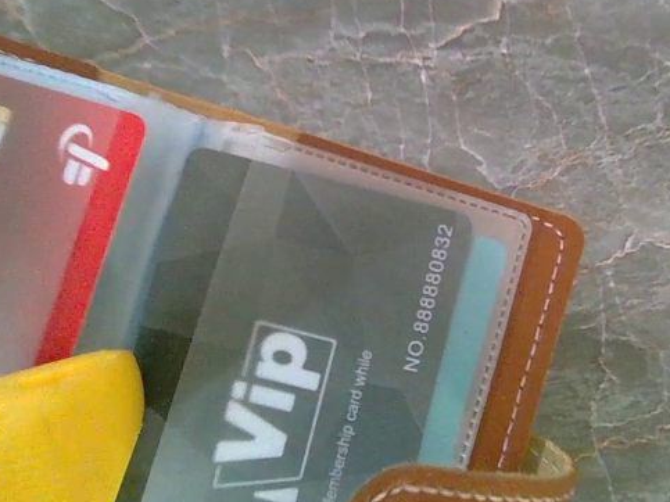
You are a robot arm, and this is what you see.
Question: Is the teal-green card seen at (x=323, y=321) on the gripper's line, within 3 centimetres? Answer in JSON.
Answer: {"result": true}

Question: Is the red card seen at (x=46, y=222) on the gripper's line, within 5 centimetres? Answer in JSON.
Answer: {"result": false}

Question: Along the approach vector, what's the offset from the TCP to the red card seen at (x=46, y=222)? In centimetres, please. Answer in JSON.
Answer: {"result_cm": 1}

